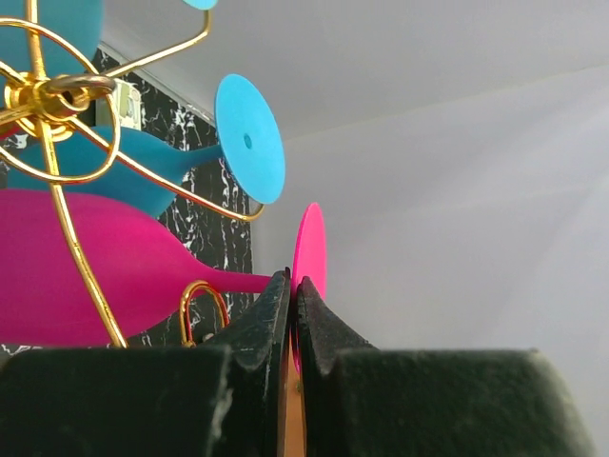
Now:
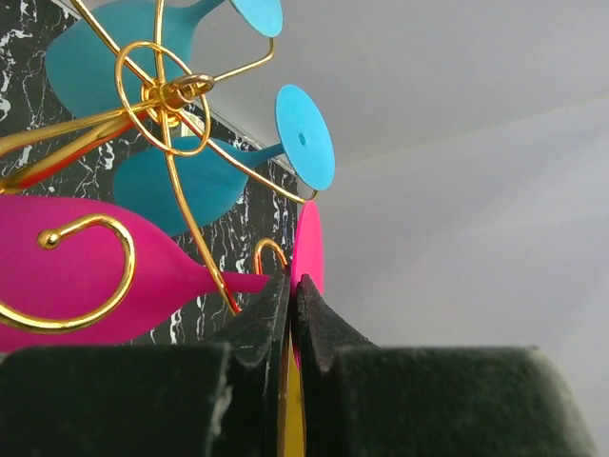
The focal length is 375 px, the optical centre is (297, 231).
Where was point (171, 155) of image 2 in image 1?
[59, 185]
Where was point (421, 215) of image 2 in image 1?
[376, 194]
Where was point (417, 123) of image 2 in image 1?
[375, 97]
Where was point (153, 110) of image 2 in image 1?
[27, 121]
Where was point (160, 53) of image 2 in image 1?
[36, 34]
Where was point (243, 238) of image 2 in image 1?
[189, 219]
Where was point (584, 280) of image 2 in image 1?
[528, 263]
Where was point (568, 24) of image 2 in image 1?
[532, 2]
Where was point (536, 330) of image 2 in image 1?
[481, 311]
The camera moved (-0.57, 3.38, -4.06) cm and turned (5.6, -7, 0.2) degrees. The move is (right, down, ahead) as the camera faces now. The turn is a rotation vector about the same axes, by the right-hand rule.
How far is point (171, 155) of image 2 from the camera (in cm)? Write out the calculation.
In image 1: (59, 185)
Lens distortion: small
Corrected for the turn = (59, 185) rotated by (-5.6, 7, -0.2) degrees = (120, 224)
Parallax in y = 224 − 155 = 69 px
Pixels from centre = 224 − 231 = -7 px
Depth = (focal length × move down − pixels from centre × move ahead) ÷ parallax = (375 × 3.38 − (-7) × (-4.06)) ÷ 69 = (1267.5 − 28.42) ÷ 69 = 1239.08 ÷ 69 = 18.0 cm
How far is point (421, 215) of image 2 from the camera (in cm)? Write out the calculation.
In image 1: (376, 194)
Lens distortion: small
Corrected for the turn = (376, 194) rotated by (-5.6, 7, -0.2) degrees = (425, 230)
Parallax in y = 230 − 215 = 15 px
Pixels from centre = 230 − 231 = -1 px
Depth = (focal length × move down − pixels from centre × move ahead) ÷ parallax = (375 × 3.38 − (-1) × (-4.06)) ÷ 15 = (1267.5 − 4.06) ÷ 15 = 1263.44 ÷ 15 = 84.2 cm
